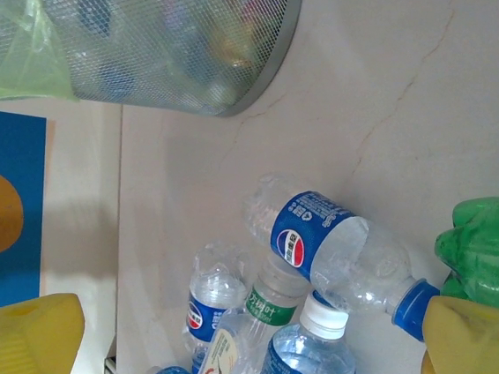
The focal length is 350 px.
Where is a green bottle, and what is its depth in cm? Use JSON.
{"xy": [486, 250], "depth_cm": 14.9}
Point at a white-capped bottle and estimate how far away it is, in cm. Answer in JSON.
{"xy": [309, 363], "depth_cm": 22.6}
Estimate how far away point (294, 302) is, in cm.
26.9
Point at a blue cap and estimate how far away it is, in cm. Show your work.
Position in the image: (410, 311)
Edges: (407, 330), (426, 282)
Size in the image = √((426 - 407)² + (330 - 282)²) = 52 px
True size ≈ 2.8 cm
Distance = focal length × true size / size in the image = 350 × 2.8 / 52 = 18.8 cm
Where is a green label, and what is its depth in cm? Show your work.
Position in the image: (274, 315)
Edges: (247, 299), (290, 319)
Size in the image = √((290 - 247)² + (319 - 299)²) = 47 px
True size ≈ 3.7 cm
Distance = focal length × true size / size in the image = 350 × 3.7 / 47 = 27.6 cm
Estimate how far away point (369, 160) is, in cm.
25.5
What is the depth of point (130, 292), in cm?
62.4
